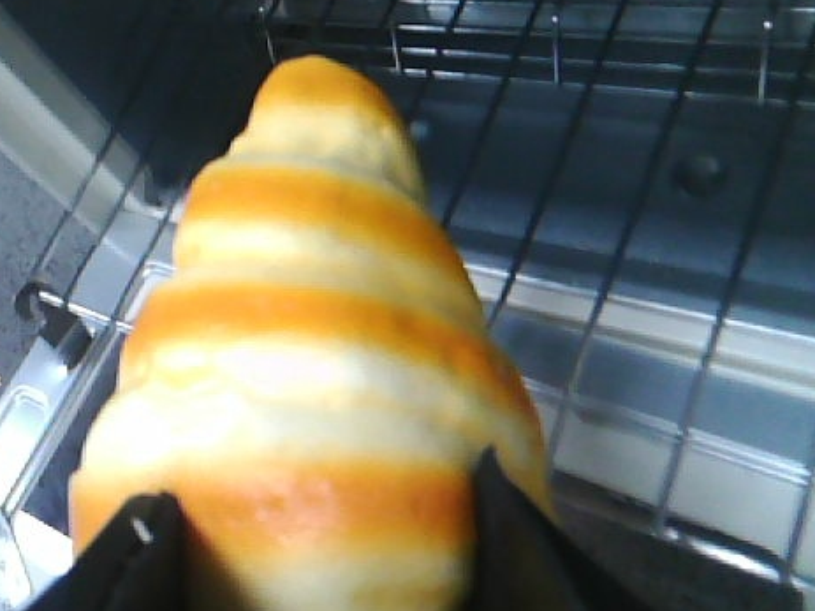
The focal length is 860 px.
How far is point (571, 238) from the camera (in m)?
0.257
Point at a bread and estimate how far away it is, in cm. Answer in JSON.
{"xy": [317, 390], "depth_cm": 10.0}
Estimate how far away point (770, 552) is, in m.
0.190
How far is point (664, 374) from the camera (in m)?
0.217
